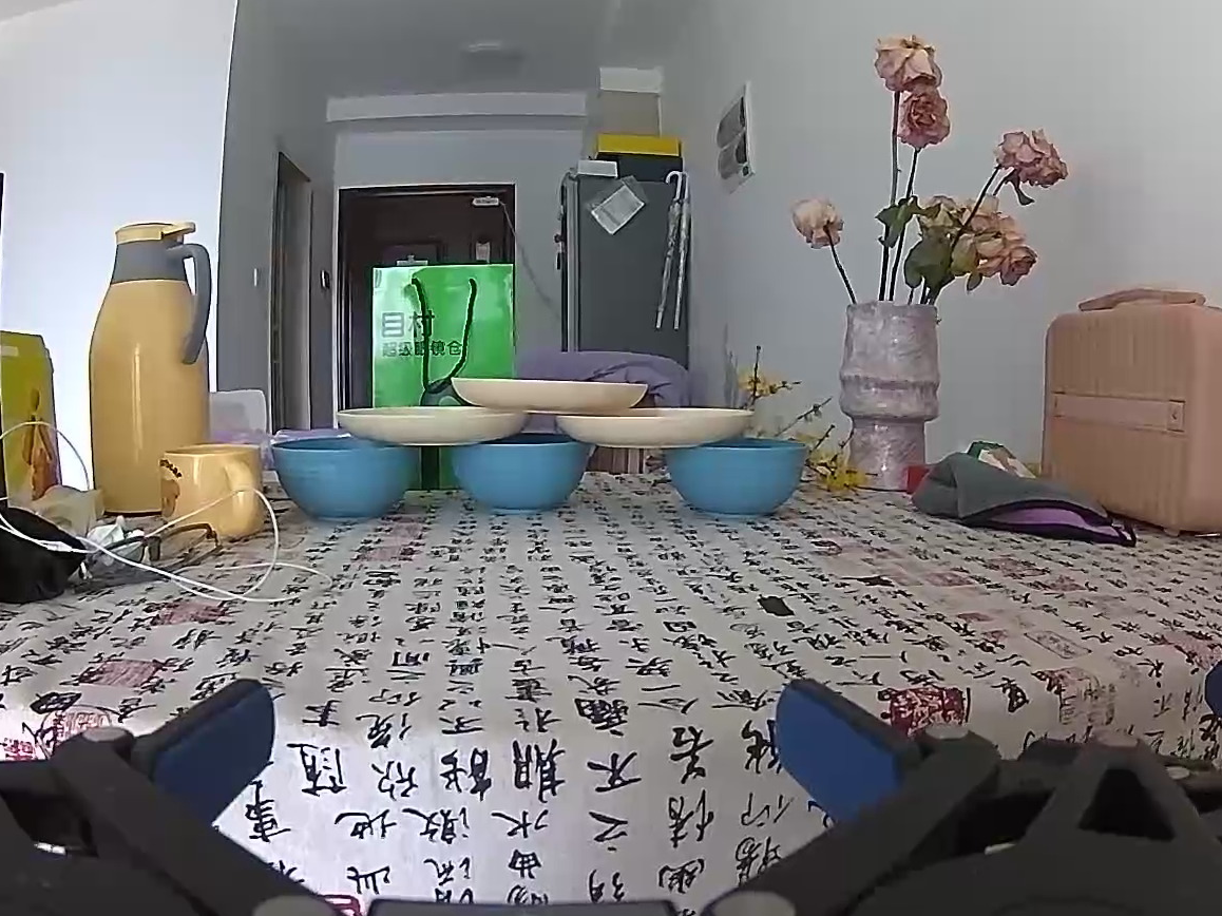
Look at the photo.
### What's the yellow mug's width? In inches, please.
2.8 in.

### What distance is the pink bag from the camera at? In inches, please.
23.2 in.

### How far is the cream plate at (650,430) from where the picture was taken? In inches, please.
26.6 in.

